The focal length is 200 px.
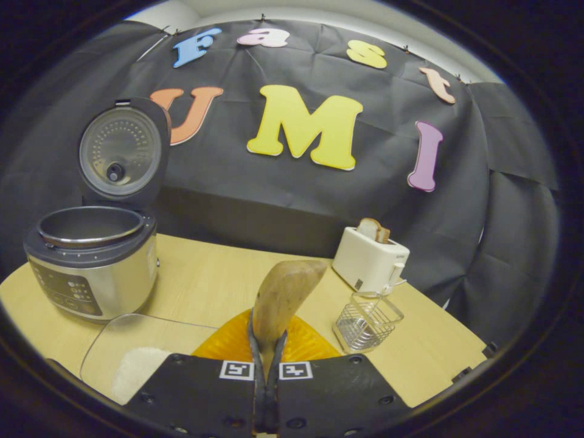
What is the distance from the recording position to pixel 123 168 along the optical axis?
11.81 inches

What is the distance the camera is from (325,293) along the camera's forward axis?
18.34 inches

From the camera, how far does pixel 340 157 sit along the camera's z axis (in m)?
0.63

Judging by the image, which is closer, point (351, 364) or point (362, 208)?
point (351, 364)

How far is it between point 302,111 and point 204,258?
0.63 meters

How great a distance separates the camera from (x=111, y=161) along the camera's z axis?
0.921 ft

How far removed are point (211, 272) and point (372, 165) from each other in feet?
2.06

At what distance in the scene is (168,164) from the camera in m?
0.59

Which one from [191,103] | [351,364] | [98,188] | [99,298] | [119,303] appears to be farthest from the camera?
[191,103]

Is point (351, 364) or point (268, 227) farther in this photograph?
point (268, 227)

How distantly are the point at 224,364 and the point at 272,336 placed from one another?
3.9cm

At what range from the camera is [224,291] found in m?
0.38

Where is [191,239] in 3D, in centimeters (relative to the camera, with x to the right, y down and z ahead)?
(-35.7, 7.7, 65.0)

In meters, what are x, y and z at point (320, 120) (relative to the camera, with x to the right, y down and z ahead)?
(0.111, -0.386, 0.611)

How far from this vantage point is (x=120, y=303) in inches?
6.78

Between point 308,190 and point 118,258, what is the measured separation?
0.56m

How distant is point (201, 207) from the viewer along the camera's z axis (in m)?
0.62

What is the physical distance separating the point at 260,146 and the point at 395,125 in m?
0.52

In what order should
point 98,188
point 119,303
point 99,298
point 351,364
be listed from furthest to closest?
point 98,188 > point 119,303 > point 99,298 > point 351,364

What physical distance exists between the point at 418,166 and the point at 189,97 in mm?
915

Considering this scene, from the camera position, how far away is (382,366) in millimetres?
218

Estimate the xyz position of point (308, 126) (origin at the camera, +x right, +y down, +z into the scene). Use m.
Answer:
(0.067, -0.354, 0.614)

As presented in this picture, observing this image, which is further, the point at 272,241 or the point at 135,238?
the point at 272,241
